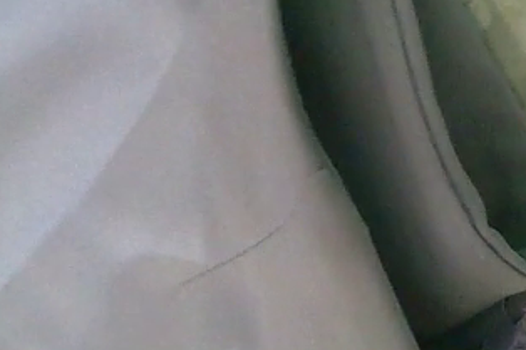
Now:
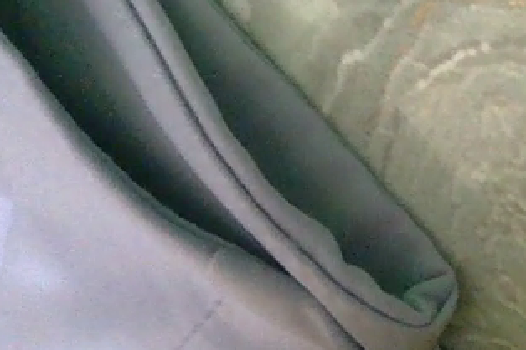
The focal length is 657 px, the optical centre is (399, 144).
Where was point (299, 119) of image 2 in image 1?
[510, 113]
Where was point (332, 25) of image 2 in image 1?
out of view
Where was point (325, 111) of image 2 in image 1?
out of view
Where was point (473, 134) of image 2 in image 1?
out of view
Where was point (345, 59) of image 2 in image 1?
out of view
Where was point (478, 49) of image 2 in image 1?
out of view
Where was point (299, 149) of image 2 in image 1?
[504, 134]
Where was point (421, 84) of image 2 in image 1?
out of view
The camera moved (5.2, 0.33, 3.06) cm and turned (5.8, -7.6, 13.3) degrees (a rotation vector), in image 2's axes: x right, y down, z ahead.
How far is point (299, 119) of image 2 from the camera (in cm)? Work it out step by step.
Match in image 1: (510, 113)
Lens distortion: small
Without the rotation = (510, 113) rotated by (-5.8, 7.6, -13.3) degrees = (598, 143)
Shift in x = 598 - 299 = 299 px
Pixels from centre = 598 - 399 = 199 px
Depth = (focal length * move right - pixels from centre * move ahead) / shift = (657 * 5.2 - 199 * 3.06) / 299 = (3416.4 - 608.94) / 299 = 2807.46 / 299 = 9.4 cm
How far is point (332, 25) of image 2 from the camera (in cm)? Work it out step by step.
Match in image 1: out of view, so can't triangulate
Depth: about 8.9 cm
